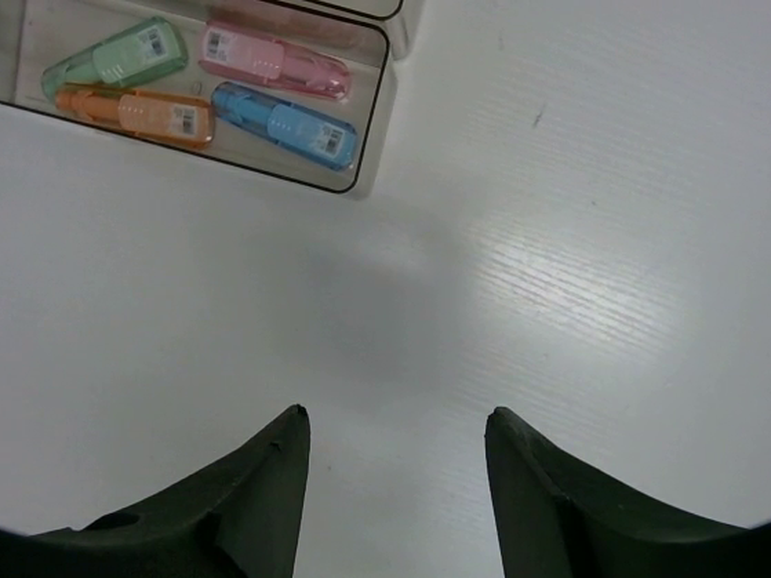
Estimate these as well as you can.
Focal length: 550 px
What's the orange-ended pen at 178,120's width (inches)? 1.0
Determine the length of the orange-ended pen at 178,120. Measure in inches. 3.5
